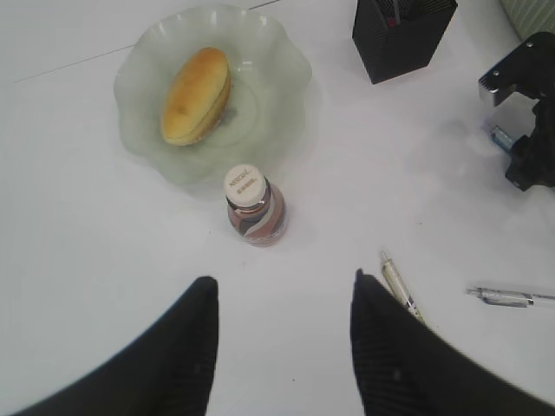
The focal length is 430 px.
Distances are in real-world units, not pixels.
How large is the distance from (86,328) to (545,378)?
1.566 ft

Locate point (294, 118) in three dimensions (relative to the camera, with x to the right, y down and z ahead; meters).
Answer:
(0.018, -0.084, 0.472)

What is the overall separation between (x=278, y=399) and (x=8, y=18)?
23.26 inches

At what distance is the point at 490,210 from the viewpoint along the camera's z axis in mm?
471

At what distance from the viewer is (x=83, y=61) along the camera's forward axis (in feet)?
1.813

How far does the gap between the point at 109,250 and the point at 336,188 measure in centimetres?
26.8

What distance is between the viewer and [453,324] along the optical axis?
44.4 cm

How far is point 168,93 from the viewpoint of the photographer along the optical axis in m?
0.472

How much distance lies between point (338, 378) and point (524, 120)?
355 millimetres

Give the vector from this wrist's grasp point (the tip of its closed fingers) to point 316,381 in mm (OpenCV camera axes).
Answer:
(37, 161, 319)

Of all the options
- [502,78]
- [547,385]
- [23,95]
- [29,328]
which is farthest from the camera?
[23,95]

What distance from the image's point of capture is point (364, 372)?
0.348 ft

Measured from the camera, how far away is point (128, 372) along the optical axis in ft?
0.241

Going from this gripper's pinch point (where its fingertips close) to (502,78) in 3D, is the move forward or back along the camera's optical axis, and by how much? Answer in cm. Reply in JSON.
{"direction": "forward", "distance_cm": 22.3}

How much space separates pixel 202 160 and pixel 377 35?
0.234m

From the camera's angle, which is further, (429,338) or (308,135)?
(308,135)

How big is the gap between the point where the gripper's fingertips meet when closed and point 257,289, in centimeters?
35.4

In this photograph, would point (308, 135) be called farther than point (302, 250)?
Yes

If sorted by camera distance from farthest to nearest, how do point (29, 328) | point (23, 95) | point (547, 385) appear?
point (23, 95), point (29, 328), point (547, 385)

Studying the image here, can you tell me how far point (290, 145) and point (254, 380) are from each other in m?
0.262

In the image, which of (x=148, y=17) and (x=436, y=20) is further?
(x=148, y=17)

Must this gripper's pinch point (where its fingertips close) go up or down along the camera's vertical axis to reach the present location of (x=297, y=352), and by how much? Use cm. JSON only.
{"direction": "down", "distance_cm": 13.4}

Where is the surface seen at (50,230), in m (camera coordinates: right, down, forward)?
(-0.264, 0.042, 0.499)

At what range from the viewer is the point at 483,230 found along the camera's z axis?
1.528ft

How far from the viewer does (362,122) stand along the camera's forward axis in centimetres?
50.7

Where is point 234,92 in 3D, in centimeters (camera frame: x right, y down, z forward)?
(-5.3, -12.5, 52.5)

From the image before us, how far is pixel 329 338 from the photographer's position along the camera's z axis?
449 mm
